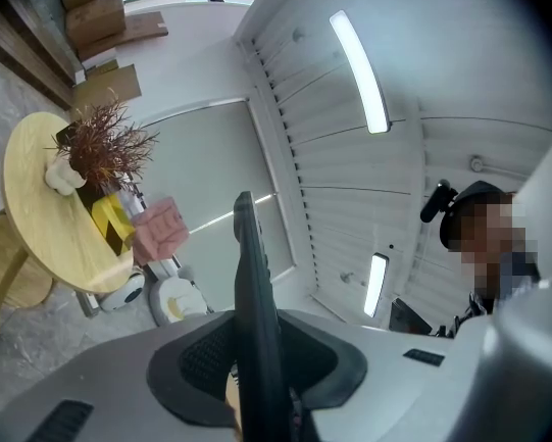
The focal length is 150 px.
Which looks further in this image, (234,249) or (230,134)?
(234,249)

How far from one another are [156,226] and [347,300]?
3.518 m

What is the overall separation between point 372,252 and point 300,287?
6.134ft

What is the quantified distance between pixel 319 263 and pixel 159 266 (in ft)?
9.640

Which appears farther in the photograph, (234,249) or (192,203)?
(234,249)

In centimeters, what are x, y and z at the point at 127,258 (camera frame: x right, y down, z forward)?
(-51.5, 12.4, 38.1)

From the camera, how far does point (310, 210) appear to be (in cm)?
274.1

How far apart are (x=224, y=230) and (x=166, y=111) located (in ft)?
6.284

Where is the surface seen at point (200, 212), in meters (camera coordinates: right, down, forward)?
(-1.113, -0.135, 2.117)

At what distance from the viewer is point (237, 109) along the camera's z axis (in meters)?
2.145

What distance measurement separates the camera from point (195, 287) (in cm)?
221.7

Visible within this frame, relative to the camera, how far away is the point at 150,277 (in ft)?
5.583

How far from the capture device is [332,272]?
2.887 m

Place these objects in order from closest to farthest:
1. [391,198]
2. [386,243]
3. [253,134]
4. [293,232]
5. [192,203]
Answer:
1. [391,198]
2. [386,243]
3. [192,203]
4. [253,134]
5. [293,232]

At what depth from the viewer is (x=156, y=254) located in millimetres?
1321

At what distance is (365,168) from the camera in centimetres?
162.0

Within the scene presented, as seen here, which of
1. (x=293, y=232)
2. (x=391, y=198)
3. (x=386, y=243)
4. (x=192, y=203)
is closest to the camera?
(x=391, y=198)

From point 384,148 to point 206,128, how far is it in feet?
7.367

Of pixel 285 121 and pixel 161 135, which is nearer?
pixel 161 135

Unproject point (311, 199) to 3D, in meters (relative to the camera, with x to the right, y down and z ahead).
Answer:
(0.599, -0.361, 2.586)

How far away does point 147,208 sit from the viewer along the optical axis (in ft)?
4.380

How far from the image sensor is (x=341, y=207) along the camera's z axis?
84.78 inches

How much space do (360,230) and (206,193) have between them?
7.353 feet
